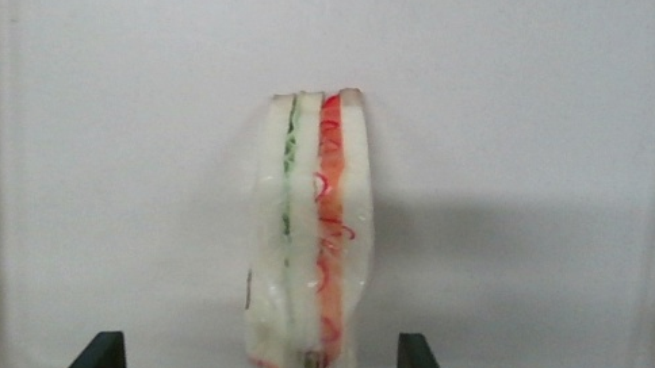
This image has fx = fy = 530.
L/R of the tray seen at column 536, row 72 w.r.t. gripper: right
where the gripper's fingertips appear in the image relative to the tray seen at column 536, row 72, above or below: below
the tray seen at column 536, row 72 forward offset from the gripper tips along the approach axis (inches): 5
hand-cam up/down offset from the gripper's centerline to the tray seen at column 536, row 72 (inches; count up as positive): 3
